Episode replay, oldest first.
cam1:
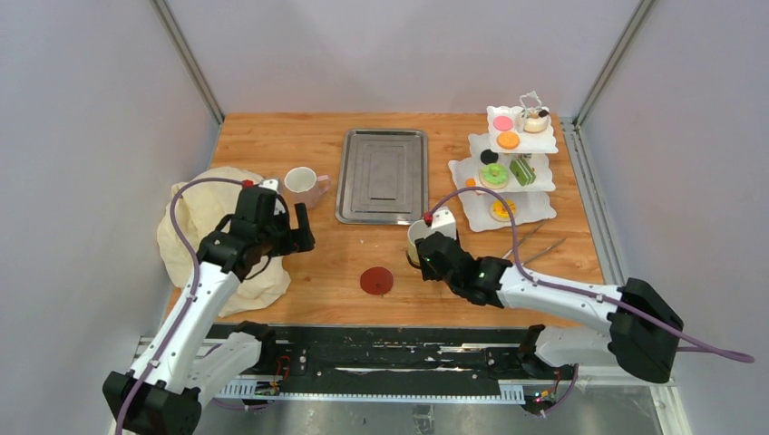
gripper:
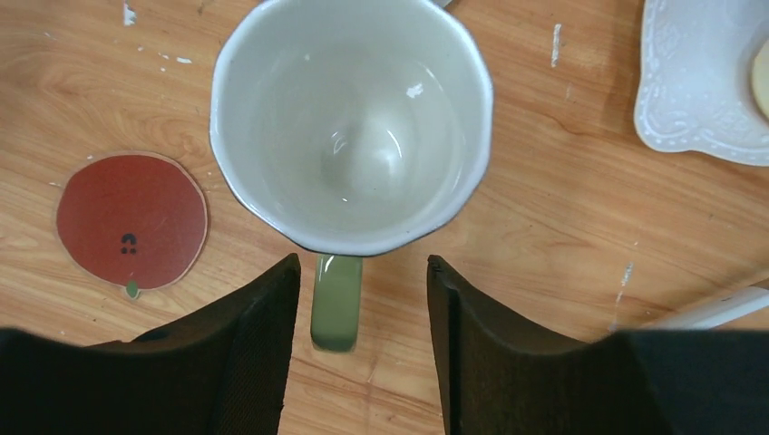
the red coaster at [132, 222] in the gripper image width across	8.8 cm.
